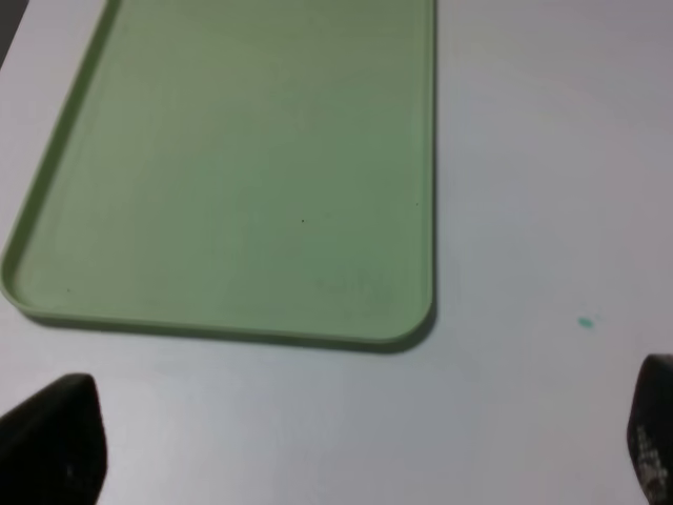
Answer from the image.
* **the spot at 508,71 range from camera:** 0.504 metres
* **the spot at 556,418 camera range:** 0.360 metres
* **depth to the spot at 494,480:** 0.342 metres
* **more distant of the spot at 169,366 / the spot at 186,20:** the spot at 186,20
